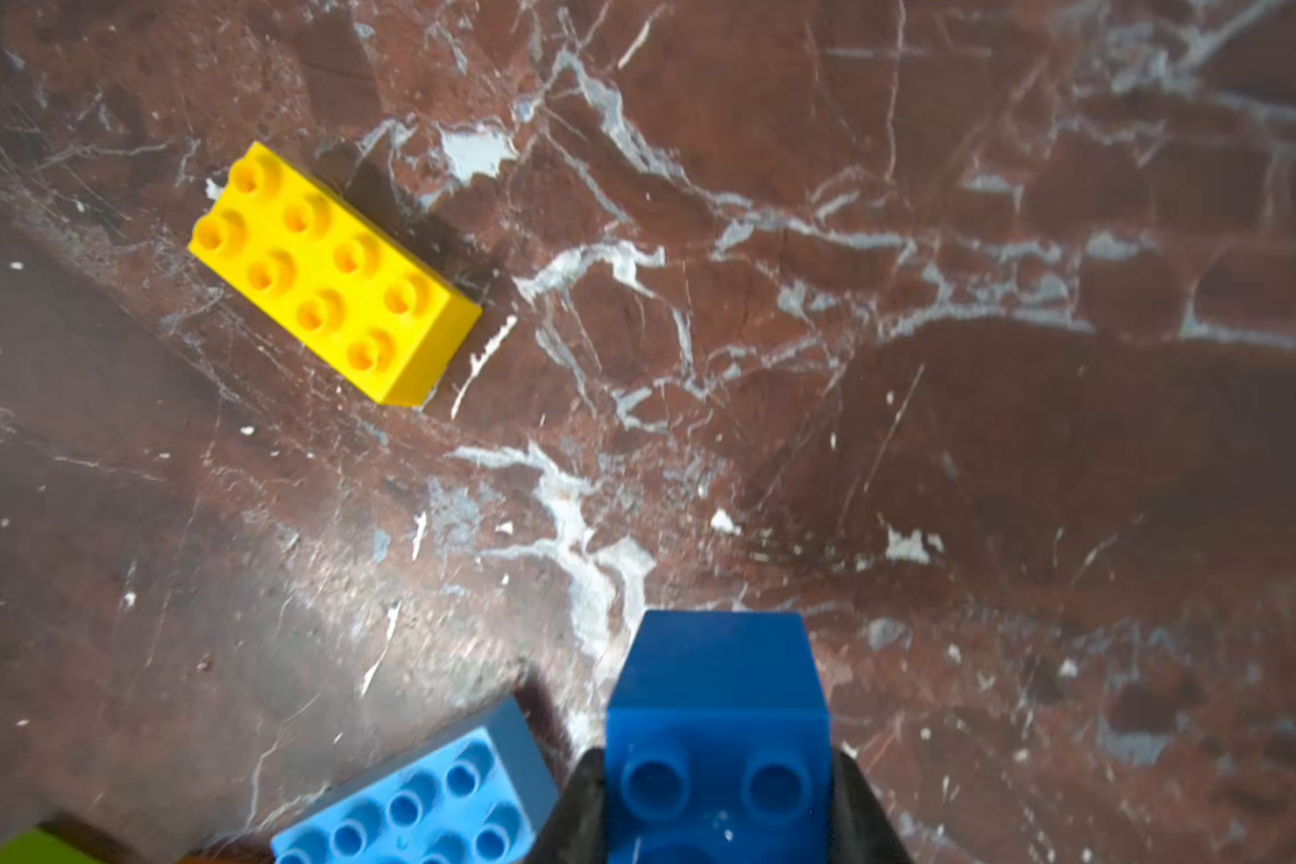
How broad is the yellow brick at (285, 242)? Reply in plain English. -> About 3.2 cm across.
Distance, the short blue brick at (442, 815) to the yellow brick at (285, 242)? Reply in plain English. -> That's roughly 14.1 cm.
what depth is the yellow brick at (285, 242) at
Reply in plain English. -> Estimated at 15.0 cm.
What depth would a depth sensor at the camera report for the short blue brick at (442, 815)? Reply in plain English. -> It's 14.9 cm away.
